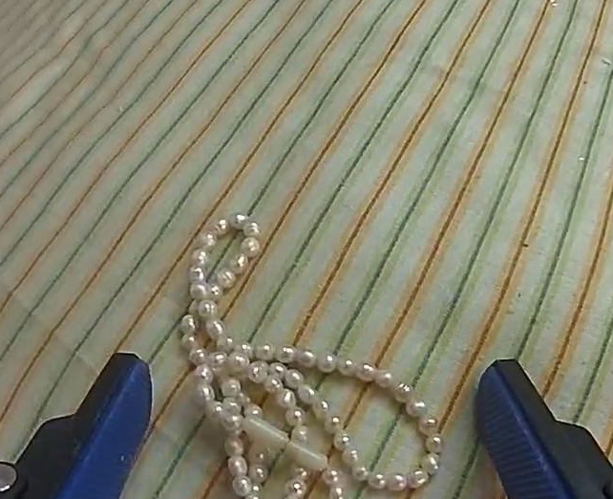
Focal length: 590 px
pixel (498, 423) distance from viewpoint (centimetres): 10.2
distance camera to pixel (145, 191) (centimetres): 15.5
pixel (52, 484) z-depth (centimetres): 7.5
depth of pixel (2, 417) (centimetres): 12.8
